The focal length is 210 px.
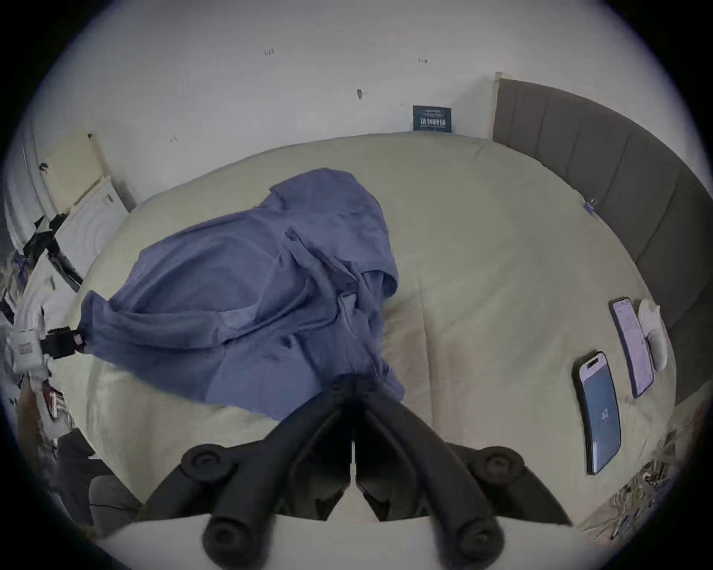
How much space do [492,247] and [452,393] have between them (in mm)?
203

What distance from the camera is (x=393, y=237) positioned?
11.16 inches

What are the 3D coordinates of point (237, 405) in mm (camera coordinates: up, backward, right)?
(-109, -152, -108)

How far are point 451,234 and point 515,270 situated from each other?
0.339 ft

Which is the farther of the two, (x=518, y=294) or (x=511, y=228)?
(x=511, y=228)

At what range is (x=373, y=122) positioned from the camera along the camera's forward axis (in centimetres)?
72.8

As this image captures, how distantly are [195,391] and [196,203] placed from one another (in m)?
0.618

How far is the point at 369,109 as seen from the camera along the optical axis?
26.88 inches

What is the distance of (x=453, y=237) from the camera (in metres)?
0.270

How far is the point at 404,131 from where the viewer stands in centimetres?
72.5

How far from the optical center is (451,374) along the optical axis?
170mm

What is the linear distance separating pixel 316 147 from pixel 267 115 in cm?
32.3

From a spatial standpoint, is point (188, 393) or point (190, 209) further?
point (190, 209)

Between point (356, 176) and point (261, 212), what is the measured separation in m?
0.223

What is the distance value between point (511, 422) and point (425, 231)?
0.257 m

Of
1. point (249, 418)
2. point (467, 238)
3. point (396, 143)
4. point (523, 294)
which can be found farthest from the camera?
point (396, 143)

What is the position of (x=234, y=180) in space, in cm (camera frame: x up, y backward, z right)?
(35.5, -57.6, -41.3)

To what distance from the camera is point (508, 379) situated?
0.155 metres

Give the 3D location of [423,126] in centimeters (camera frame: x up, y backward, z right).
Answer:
(70.0, -72.9, 29.3)

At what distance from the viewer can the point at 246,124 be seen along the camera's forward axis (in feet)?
2.236

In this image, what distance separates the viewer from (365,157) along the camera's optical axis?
1.666ft

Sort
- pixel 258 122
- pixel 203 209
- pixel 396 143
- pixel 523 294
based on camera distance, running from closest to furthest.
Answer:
pixel 523 294 < pixel 203 209 < pixel 396 143 < pixel 258 122

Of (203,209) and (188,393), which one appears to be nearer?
(188,393)
